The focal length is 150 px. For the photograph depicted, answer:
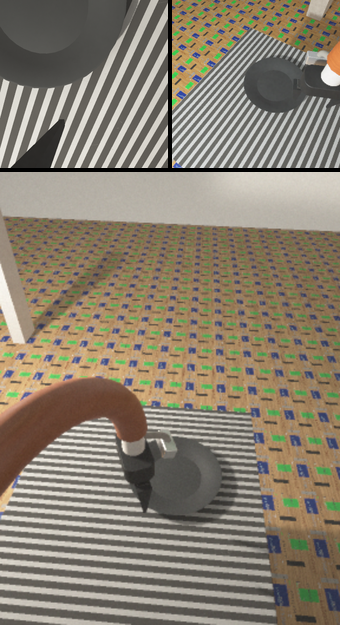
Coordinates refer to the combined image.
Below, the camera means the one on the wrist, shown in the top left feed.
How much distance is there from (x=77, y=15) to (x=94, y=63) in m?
0.075

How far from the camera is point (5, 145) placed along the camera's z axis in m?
0.294

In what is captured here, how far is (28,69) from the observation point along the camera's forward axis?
0.235 m

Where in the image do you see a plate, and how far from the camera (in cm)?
(38,37), 23.0 cm

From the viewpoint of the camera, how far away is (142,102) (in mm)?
246

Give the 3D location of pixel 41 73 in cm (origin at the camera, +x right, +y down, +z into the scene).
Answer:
(-6.5, -1.7, 23.4)

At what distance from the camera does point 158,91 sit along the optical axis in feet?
0.784

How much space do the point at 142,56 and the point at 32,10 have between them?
180 millimetres

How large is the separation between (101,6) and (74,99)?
5.98 inches

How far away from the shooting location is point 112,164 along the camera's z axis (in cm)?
28.6

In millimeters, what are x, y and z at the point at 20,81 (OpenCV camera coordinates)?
(-96, -3, 233)

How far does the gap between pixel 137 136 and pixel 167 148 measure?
2.52 inches

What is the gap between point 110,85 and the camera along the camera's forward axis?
24.4 cm

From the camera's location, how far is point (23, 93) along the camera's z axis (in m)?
0.262

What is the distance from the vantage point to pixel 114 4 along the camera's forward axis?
19.5 cm
